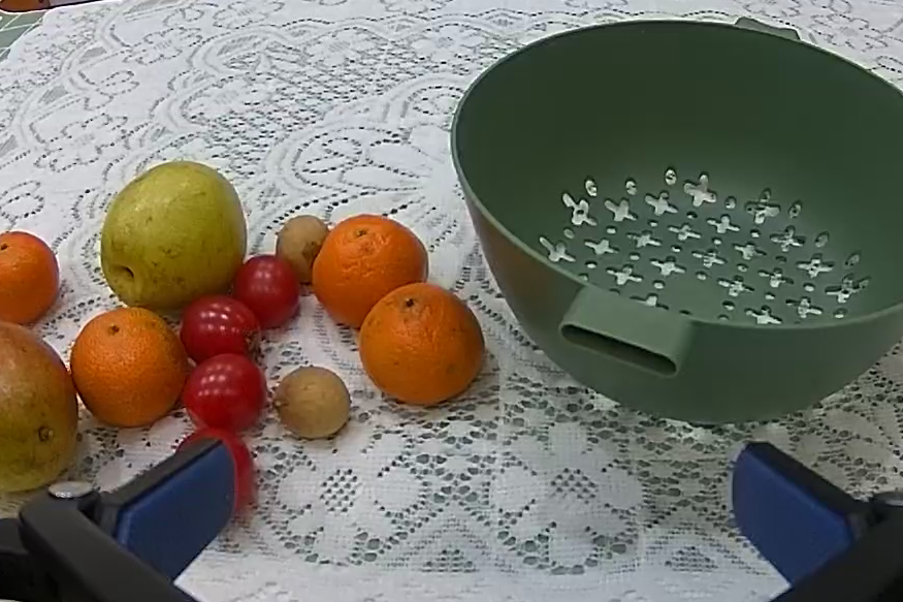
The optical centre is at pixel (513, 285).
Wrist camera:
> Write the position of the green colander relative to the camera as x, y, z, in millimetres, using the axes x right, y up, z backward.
(106, 22, -355)
